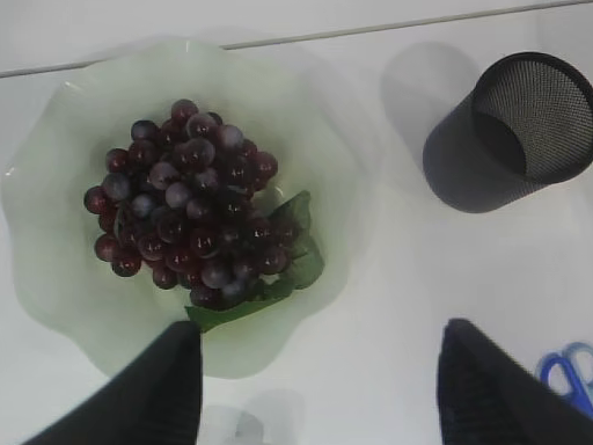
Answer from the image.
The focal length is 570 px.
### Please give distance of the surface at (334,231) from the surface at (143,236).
0.120 m

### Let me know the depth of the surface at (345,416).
0.397 m

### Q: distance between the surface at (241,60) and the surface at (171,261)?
0.139 m

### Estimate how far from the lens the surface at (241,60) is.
0.377 m

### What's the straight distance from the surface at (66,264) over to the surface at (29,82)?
0.145 m

